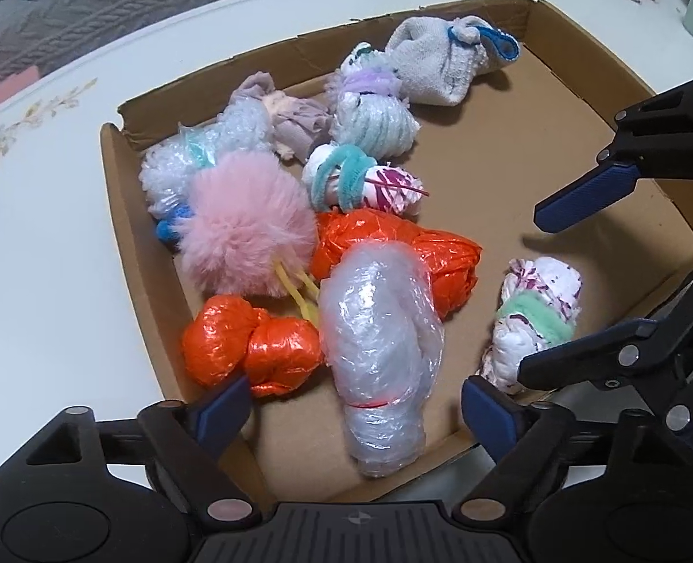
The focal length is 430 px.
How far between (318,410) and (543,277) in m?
0.119

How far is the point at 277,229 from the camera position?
17.0cm

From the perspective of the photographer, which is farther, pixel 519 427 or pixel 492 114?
pixel 492 114

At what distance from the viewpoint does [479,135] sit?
0.248m

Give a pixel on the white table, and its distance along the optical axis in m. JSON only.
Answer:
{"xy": [16, 270], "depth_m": 0.221}

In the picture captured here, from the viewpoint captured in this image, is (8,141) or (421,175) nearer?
(421,175)

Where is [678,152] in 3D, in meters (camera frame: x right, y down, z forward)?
(0.129, -0.051, 0.123)

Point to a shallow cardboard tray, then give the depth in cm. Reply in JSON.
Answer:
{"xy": [560, 138], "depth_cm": 25.0}

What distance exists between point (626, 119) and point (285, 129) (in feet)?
0.578

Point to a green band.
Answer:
(532, 314)

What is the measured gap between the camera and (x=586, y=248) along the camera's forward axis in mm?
216

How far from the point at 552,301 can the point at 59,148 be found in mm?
346

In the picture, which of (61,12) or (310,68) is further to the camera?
(61,12)

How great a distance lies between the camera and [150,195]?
0.194m

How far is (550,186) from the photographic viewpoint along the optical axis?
0.233 meters

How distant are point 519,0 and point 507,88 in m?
0.085

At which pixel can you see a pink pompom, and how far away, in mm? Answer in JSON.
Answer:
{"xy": [248, 223], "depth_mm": 167}

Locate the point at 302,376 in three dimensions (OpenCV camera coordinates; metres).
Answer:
(-0.018, 0.038, 0.167)

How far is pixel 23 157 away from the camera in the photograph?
263mm

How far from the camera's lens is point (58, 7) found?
647mm

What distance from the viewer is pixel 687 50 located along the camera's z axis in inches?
13.00
